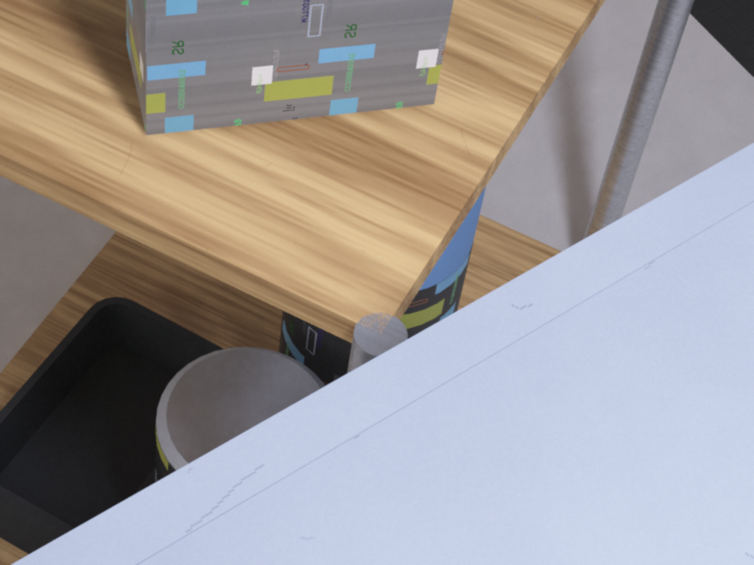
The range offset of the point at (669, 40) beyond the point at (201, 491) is 19.2 inches.
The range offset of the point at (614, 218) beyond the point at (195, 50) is 15.0 inches.
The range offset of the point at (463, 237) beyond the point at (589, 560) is 16.0 inches.
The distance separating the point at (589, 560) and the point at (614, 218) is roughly 23.6 inches.
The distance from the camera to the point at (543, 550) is 11.3 inches.
